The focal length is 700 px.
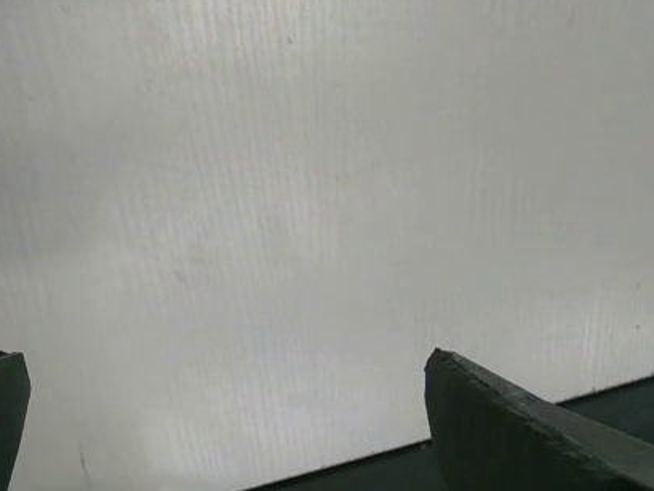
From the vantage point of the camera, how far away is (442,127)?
13.88 inches

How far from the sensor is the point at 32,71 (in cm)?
27.4

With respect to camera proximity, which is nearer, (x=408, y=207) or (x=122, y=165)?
(x=122, y=165)

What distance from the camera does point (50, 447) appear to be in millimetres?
341

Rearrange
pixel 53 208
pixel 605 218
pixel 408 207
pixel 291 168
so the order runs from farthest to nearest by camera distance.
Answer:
1. pixel 605 218
2. pixel 408 207
3. pixel 291 168
4. pixel 53 208

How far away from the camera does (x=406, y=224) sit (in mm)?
366

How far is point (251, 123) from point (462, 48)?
0.356ft

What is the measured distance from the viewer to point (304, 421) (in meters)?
0.39

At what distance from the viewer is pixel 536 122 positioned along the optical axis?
37.1 cm

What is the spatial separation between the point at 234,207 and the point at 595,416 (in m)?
0.30

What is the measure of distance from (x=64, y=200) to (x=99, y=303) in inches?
2.14

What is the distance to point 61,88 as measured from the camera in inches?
11.05

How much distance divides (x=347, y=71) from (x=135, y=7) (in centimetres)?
10.1

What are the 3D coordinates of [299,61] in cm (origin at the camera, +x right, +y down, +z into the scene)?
(-1.3, -8.4, 31.5)

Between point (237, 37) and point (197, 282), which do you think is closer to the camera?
point (237, 37)

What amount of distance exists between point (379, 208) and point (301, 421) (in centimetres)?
13.1

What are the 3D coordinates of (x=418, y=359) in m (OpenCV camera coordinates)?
(0.052, 0.065, 0.404)

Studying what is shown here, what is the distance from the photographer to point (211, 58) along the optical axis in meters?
0.30

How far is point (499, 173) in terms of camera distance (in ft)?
1.23

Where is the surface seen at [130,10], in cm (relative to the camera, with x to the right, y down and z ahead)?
(-8.2, -9.9, 28.0)

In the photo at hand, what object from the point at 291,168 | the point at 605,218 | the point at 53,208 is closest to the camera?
the point at 53,208

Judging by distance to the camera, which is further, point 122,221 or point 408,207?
point 408,207

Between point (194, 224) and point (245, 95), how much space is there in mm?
65
